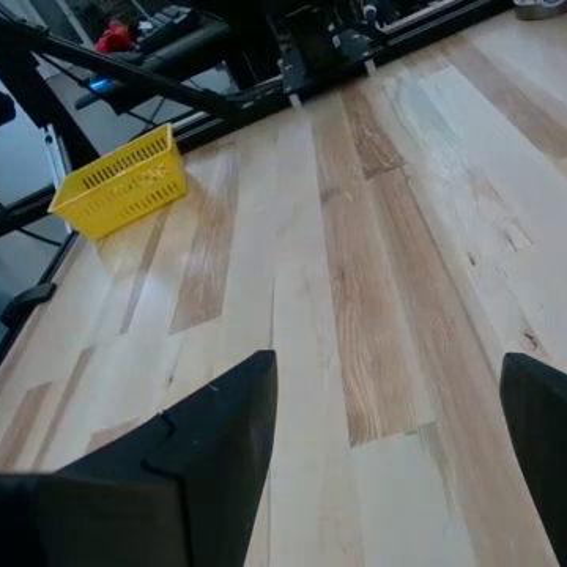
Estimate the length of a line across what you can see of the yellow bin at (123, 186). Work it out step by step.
True span ≈ 14.7 cm
Opposite edges: (63, 217), (180, 156)
Span in the image = sqrt((180 - 63)^2 + (217 - 156)^2) = 132 px
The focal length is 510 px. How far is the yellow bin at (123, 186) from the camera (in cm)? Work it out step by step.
Depth = focal length * true span / span in the image = 510 * 14.7 / 132 = 56.8 cm
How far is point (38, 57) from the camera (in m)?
0.630
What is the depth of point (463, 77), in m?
0.540
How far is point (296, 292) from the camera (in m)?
0.365
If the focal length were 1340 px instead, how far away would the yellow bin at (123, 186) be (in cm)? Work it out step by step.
Depth = focal length * true span / span in the image = 1340 * 14.7 / 132 = 149.2 cm
